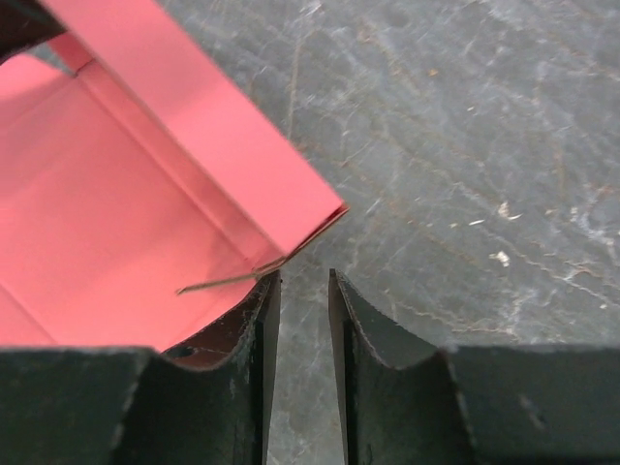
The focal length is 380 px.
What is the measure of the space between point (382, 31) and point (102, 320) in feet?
0.638

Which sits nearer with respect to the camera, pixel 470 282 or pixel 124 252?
pixel 124 252

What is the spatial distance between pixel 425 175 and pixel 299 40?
3.67 inches

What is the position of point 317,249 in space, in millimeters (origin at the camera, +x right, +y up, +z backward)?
(4, -8, -180)

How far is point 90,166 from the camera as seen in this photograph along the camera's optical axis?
0.546 feet

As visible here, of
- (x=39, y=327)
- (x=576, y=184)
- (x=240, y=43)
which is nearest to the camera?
(x=39, y=327)

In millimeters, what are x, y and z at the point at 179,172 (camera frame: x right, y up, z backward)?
(-59, 28, -173)

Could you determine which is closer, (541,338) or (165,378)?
(165,378)

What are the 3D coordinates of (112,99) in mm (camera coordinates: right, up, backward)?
(-89, 61, -171)

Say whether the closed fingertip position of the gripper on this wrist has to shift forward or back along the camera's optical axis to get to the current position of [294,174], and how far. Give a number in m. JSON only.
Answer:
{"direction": "back", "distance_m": 0.048}

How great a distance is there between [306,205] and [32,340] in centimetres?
13.9

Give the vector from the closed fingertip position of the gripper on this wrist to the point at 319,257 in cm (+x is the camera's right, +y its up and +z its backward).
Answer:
(0.7, 0.7, -3.0)

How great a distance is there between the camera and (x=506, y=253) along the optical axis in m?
0.194

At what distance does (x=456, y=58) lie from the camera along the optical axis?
0.662ft

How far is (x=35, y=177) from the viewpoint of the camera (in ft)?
0.532

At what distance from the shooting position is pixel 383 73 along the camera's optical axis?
194mm

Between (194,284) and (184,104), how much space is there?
0.096 m

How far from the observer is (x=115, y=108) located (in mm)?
171

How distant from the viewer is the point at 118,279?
16.4 centimetres

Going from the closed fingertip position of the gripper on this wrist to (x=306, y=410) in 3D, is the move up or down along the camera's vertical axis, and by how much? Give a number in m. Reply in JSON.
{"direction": "down", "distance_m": 0.062}

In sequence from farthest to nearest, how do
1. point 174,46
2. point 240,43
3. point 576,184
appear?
1. point 576,184
2. point 240,43
3. point 174,46

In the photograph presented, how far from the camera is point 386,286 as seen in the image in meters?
0.183

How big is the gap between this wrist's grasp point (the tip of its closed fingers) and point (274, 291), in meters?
0.020

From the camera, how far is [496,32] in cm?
20.7

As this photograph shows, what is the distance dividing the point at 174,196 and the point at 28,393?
0.486 feet

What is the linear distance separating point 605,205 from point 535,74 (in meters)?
0.083

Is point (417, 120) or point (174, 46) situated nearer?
point (174, 46)
